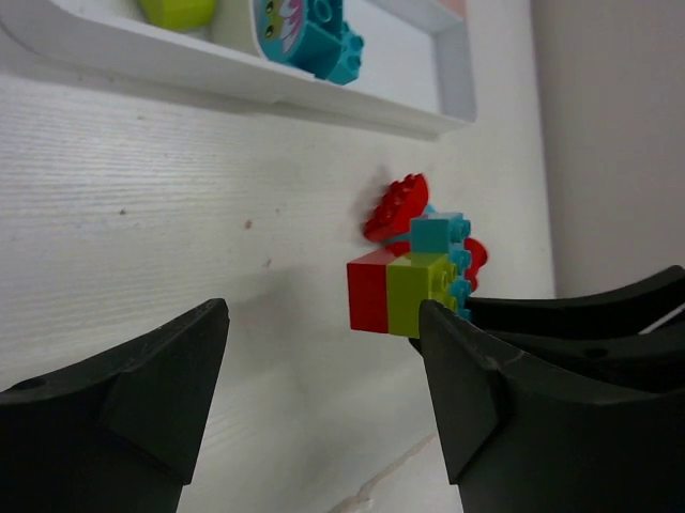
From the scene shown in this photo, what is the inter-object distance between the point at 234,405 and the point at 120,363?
0.16 meters

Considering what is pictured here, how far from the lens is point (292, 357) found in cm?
26.9

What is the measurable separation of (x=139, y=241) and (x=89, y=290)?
0.03 m

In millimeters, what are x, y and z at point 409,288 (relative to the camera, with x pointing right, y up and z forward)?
(27, -11, 175)

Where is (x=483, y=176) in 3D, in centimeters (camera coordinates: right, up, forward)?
(16.3, 10.1, 49.1)

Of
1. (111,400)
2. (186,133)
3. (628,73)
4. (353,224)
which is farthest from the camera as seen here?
(628,73)

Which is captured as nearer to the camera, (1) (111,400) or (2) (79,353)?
(1) (111,400)

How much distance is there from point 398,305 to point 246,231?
0.369 feet

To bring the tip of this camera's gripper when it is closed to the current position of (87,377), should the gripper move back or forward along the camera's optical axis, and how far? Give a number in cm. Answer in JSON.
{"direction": "back", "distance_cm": 7.1}

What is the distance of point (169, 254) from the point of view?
21.2 cm

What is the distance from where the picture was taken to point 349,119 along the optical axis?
31.8 cm

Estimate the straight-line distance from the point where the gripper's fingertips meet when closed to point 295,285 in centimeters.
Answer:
12.6

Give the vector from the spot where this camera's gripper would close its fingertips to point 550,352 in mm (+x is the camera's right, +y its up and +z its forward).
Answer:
(90, -20, 20)

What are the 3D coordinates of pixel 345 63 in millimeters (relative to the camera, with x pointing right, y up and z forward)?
(0, 135, 283)

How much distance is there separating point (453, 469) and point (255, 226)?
0.595ft

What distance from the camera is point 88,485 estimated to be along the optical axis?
6.9 cm

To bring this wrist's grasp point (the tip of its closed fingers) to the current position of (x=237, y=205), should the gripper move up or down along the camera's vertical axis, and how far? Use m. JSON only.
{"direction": "up", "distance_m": 0.049}

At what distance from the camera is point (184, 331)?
0.11 m

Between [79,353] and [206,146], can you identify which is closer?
[79,353]

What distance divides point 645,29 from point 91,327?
765 mm

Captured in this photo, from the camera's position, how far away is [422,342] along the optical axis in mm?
147

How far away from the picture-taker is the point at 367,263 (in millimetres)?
185

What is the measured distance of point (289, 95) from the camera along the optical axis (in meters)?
0.25

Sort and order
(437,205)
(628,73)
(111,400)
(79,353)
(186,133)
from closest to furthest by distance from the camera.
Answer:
(111,400) → (79,353) → (186,133) → (437,205) → (628,73)

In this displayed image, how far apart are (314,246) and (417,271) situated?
126 millimetres

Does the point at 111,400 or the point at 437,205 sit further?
the point at 437,205

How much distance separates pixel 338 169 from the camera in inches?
12.13
